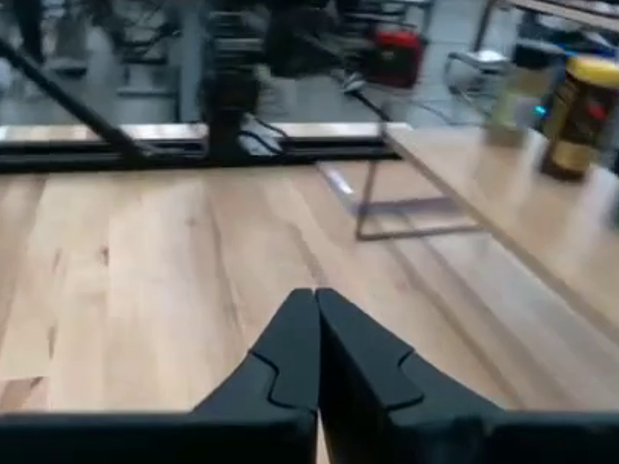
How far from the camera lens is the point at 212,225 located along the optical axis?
0.637 meters

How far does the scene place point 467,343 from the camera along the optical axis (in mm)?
510

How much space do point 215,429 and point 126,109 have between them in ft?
10.576

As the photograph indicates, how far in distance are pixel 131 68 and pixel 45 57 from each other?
0.557m

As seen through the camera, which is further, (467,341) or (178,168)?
(178,168)

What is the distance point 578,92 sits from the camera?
46.3cm

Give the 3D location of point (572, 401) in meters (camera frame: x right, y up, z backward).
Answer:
(0.233, -0.152, -0.464)

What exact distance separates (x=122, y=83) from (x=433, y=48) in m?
2.940

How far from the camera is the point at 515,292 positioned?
1.960 ft

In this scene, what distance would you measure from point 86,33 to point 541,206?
3469 mm

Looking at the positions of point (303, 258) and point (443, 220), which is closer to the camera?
point (303, 258)

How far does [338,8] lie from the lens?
1.720ft

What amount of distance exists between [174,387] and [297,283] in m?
0.190

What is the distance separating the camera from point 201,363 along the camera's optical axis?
0.439 m

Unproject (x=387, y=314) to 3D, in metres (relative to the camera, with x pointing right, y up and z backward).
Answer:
(0.081, -0.086, -0.533)

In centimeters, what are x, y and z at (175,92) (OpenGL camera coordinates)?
(-87.4, 90.6, -318.8)

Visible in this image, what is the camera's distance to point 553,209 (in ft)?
1.455

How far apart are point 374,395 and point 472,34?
17.256ft

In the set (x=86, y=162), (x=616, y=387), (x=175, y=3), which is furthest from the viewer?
(x=175, y=3)

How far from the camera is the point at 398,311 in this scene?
54.0cm

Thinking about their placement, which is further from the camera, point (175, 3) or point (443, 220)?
point (175, 3)

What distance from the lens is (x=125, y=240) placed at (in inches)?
22.91

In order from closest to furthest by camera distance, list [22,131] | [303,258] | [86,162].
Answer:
[303,258]
[86,162]
[22,131]
